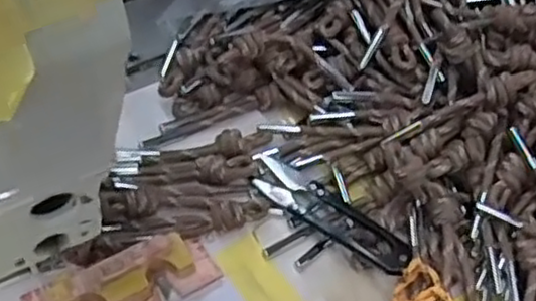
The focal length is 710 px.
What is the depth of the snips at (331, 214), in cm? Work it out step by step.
Edge pixels: (252, 159), (412, 257)
True size: about 9.4 cm
Size in the image = sqrt((412 - 252)^2 + (257 - 159)^2) = 188 px
Distance from the camera = focal length * true size / size in the image = 710 * 9.4 / 188 = 35.5 cm
